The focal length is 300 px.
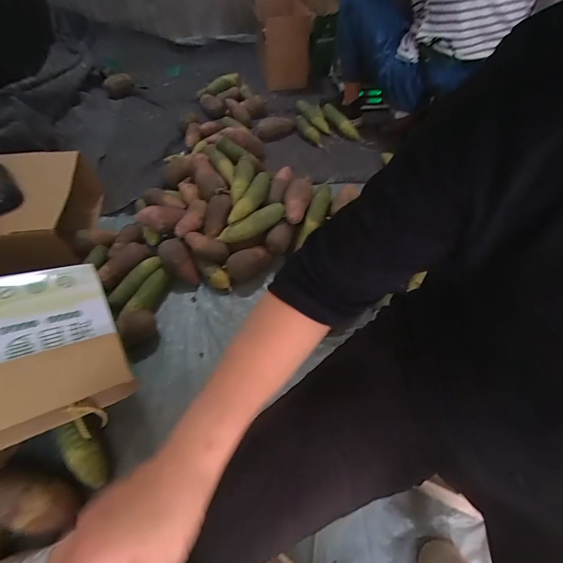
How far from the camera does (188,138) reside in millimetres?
1232

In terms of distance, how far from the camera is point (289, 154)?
1284mm

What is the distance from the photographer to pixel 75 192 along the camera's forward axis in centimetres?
106.6

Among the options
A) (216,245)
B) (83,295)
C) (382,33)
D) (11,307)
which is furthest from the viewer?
(382,33)

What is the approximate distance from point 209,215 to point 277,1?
1423 millimetres

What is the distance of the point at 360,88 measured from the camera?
4.284 ft

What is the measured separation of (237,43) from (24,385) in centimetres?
220.2

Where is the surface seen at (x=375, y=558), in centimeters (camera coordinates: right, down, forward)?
(16.4, 48.1, 52.0)

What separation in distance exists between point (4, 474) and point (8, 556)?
126 mm

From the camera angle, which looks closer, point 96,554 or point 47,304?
point 96,554

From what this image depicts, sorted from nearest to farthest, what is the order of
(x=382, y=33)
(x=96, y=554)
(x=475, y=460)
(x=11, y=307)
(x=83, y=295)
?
(x=96, y=554)
(x=475, y=460)
(x=11, y=307)
(x=83, y=295)
(x=382, y=33)

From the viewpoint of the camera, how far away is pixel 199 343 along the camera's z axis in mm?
760

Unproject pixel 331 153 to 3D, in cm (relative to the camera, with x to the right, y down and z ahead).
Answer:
(20.0, -50.9, 119.2)

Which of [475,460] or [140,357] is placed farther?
[140,357]

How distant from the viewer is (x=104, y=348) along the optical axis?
21.23 inches

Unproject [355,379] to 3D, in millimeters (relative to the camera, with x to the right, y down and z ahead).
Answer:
(88, 116, 357)

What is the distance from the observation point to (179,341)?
766 millimetres

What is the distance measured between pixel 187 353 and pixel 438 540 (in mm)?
625

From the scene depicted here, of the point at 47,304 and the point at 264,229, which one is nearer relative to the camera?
the point at 47,304

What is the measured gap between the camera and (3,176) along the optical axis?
840mm

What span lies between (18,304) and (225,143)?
0.805 meters

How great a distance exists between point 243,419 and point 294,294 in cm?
11.4

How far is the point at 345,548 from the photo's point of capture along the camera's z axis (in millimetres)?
529
